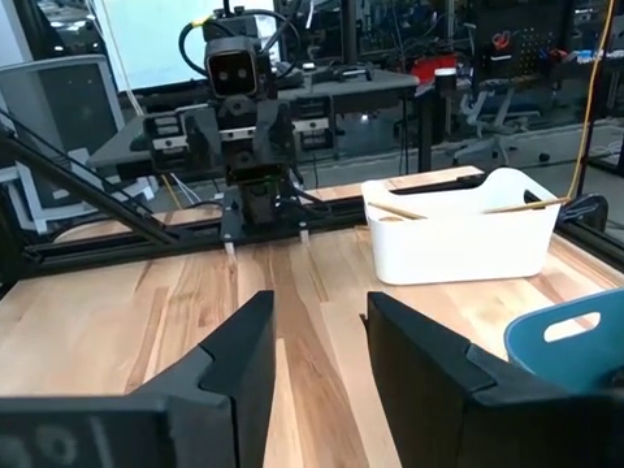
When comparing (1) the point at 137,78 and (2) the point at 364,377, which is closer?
(2) the point at 364,377

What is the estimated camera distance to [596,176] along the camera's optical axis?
2971mm

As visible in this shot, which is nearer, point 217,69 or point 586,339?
point 586,339

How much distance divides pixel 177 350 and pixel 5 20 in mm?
3336

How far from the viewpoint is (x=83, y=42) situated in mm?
3022

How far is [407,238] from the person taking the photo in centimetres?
43.5

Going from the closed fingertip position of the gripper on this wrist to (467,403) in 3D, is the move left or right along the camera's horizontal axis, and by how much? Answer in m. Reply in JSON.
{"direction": "right", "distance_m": 0.018}

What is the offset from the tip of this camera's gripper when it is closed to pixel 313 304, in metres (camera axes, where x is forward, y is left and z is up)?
(0.349, 0.002, -0.058)

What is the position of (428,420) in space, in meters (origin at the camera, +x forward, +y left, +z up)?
(0.072, -0.019, -0.031)

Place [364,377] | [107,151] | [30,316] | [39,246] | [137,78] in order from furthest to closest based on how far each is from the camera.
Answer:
[137,78]
[107,151]
[39,246]
[30,316]
[364,377]

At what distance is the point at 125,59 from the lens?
8.999ft

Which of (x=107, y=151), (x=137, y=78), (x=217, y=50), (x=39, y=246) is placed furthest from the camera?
(x=137, y=78)

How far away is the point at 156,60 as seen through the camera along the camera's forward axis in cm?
279.6

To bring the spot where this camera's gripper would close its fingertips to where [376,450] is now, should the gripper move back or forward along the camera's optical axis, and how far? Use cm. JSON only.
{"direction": "forward", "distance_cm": 18.5}

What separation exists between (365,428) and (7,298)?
49.2cm

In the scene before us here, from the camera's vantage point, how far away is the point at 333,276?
19.98 inches

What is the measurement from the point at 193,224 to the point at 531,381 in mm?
616

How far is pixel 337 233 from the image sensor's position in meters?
0.61

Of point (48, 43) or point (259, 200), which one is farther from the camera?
point (48, 43)

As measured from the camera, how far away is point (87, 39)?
3.02 metres

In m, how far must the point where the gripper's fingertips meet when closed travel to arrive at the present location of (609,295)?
0.28

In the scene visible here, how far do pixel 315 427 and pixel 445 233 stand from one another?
0.23 meters

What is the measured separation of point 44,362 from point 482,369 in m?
0.46

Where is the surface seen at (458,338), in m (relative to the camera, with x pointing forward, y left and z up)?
(0.079, -0.027, -0.019)

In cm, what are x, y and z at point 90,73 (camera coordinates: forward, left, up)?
(171.0, 93.2, 67.5)

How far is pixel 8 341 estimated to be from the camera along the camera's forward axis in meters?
0.44

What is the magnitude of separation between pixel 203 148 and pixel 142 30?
281.7cm
